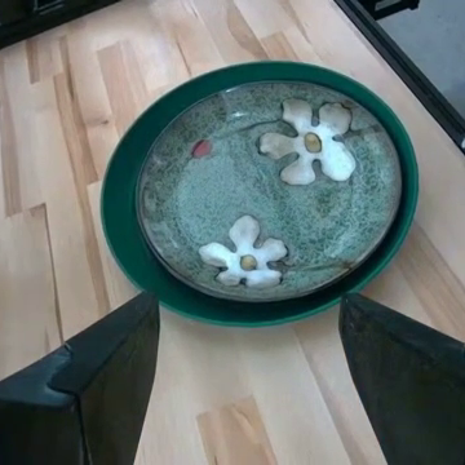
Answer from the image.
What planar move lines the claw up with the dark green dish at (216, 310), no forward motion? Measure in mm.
left: 8, down: 95
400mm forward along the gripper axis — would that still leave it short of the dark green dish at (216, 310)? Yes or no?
No
